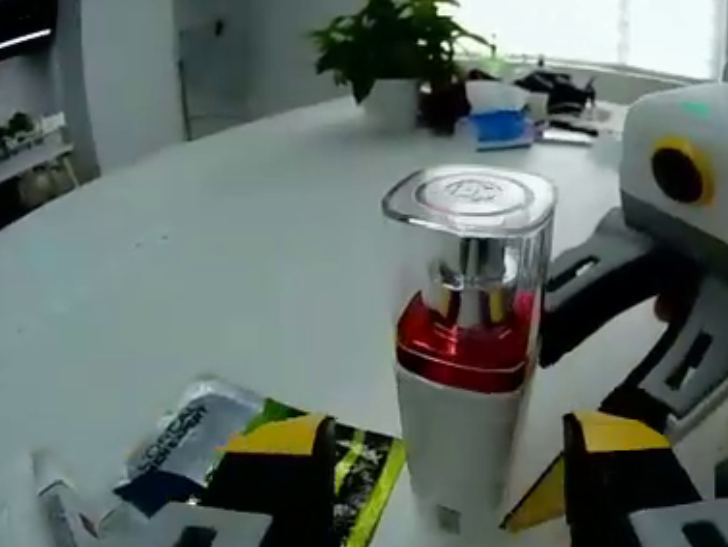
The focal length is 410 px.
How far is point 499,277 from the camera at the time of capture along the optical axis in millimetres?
86

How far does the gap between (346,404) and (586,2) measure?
89.22 inches

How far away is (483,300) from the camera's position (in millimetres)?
90

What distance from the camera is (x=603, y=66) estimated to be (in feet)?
5.419

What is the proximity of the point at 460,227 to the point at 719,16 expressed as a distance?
2.473 m

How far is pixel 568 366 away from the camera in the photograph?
0.250 m

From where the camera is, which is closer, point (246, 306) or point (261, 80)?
point (246, 306)

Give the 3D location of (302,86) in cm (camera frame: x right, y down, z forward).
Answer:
(-45.0, -122.7, 250.7)

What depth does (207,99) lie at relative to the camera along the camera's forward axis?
289.7cm

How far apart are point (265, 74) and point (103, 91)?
115.9 cm

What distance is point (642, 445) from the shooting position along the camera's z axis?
75mm

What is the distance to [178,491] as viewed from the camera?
0.192m

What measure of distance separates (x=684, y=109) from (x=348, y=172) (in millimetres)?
575

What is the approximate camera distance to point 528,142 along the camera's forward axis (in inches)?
28.26

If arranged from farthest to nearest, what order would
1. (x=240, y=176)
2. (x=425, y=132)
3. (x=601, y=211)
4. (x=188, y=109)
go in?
(x=188, y=109), (x=425, y=132), (x=240, y=176), (x=601, y=211)

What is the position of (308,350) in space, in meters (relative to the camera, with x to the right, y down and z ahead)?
(-0.042, 0.057, 0.297)

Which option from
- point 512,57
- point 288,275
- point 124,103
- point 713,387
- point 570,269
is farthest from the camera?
point 124,103

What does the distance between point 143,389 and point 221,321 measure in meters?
0.092

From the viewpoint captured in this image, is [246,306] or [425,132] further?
[425,132]

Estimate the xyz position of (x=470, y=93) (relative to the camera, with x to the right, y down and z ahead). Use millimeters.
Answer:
(197, -347, 716)

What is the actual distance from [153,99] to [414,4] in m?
2.210

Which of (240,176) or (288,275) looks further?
(240,176)

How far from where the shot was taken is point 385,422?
0.769 feet
